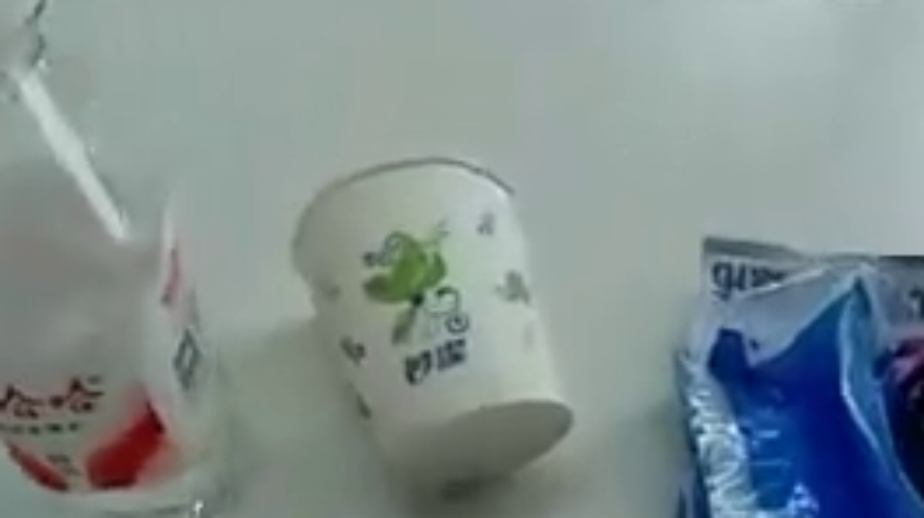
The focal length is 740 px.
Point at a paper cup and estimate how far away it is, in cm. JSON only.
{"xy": [432, 316], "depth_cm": 18.5}
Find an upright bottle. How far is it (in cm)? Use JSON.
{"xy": [26, 264], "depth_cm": 9.4}
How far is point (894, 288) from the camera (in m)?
0.256
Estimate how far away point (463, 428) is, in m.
0.177
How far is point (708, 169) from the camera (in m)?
0.340
